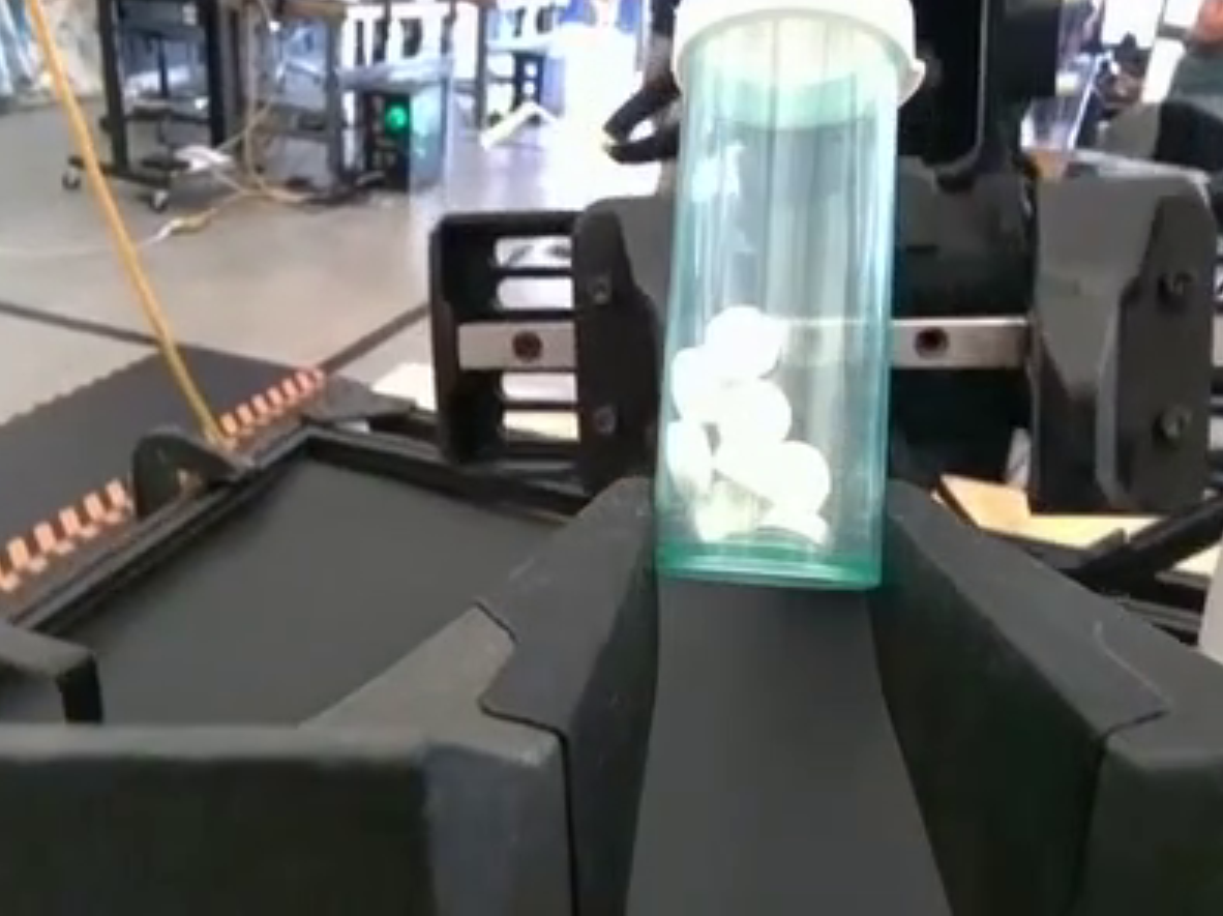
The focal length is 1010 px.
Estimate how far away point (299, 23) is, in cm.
454.7
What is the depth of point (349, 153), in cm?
461.8
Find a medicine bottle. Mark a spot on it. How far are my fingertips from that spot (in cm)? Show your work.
Where the fingertips would meet: at (759, 543), depth ≈ 11.0 cm
Medicine bottle: at (793, 45), depth ≈ 10.5 cm
Forward = object depth - fingertip depth = 10.5 - 11.0 = -0.5 cm
Right of the fingertips ≈ 0.3 cm
Down from the fingertips ≈ -5.3 cm
Straight-line distance = sqrt(forward^2 + right^2 + down^2) = sqrt((-0.5)^2 + 0.3^2 + (-5.3)^2) = 5.3 cm
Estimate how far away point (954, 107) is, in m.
0.211
